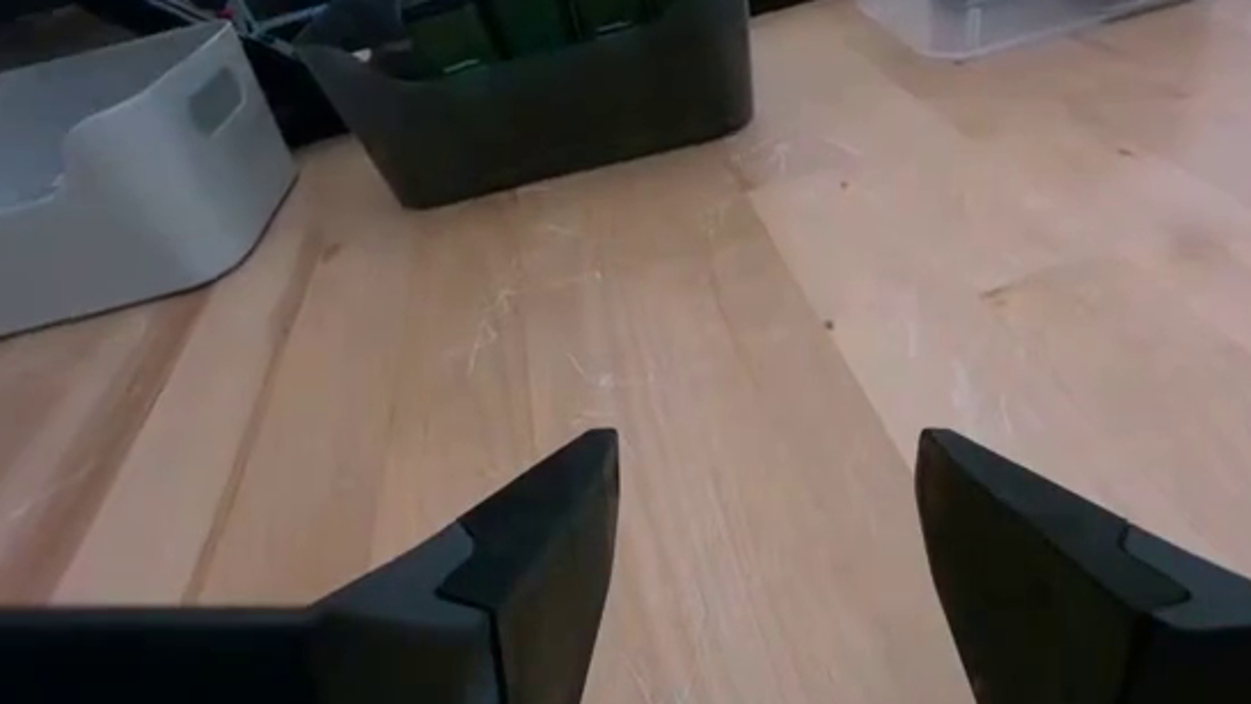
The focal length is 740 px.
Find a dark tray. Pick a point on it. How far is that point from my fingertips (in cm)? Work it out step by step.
Where the fingertips would meet: at (768, 455), depth ≈ 10.9 cm
Dark tray: at (560, 106), depth ≈ 32.1 cm
Forward = object depth - fingertip depth = 32.1 - 10.9 = 21.2 cm
Right of the fingertips ≈ -7.0 cm
Down from the fingertips ≈ -11.6 cm
Straight-line distance = √(forward² + right² + down²) = √(21.2² + (-7.0)² + (-11.6)²) = 25.2 cm
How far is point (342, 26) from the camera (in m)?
0.34
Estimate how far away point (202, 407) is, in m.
0.26
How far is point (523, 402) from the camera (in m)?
0.23
